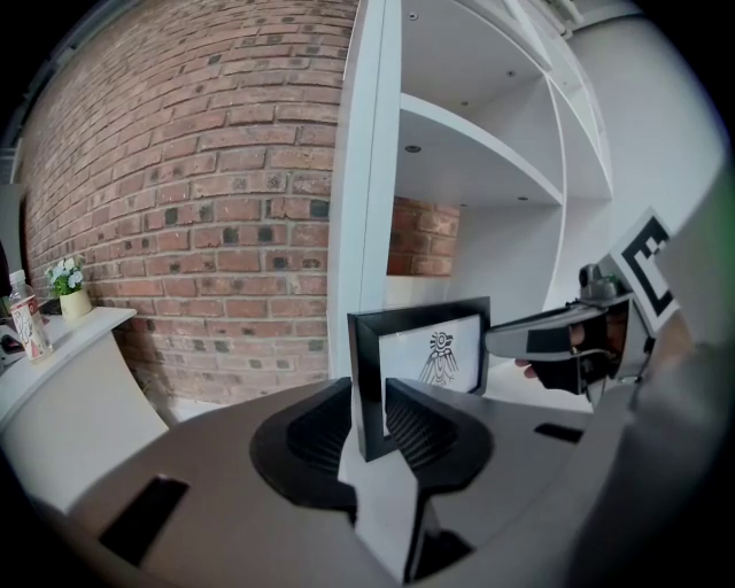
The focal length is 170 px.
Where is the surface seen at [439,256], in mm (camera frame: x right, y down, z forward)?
(212, -102, 484)

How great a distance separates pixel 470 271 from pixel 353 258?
1.066 feet

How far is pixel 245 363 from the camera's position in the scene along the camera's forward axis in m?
0.428

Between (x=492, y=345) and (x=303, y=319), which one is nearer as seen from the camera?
(x=492, y=345)

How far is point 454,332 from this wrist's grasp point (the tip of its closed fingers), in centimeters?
7.7

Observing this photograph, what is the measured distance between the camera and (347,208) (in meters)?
0.096

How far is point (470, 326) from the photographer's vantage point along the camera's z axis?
0.495ft

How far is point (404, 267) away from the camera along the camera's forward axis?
46.3 cm

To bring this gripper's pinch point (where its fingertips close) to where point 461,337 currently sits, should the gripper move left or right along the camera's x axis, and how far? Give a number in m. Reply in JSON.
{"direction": "right", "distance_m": 0.078}

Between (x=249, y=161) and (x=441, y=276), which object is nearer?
(x=249, y=161)

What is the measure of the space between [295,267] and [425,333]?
1.151 feet

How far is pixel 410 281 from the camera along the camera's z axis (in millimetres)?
385

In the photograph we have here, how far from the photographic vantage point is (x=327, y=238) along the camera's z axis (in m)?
0.389

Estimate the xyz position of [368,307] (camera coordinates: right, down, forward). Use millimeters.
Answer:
(1, 11, 117)

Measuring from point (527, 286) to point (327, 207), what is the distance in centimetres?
41.6

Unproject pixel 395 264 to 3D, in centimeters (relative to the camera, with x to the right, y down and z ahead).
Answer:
(7.6, -7.1, 45.4)

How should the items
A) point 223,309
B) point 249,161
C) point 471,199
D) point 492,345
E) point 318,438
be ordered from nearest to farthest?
point 318,438
point 492,345
point 471,199
point 249,161
point 223,309

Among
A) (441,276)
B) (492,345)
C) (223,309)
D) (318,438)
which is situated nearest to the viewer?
(318,438)

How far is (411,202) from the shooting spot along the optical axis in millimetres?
415

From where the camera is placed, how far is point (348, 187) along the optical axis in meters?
0.093

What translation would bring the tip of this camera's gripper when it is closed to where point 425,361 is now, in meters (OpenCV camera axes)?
(0.038, 0.001, 0.017)

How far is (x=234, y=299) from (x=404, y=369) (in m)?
0.437

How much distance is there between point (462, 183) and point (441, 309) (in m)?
0.183

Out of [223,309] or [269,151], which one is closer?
[269,151]

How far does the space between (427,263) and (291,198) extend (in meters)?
0.391

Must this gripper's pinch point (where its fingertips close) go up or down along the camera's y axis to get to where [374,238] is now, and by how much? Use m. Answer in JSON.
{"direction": "up", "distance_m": 0.086}

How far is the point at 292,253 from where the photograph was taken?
38.0cm
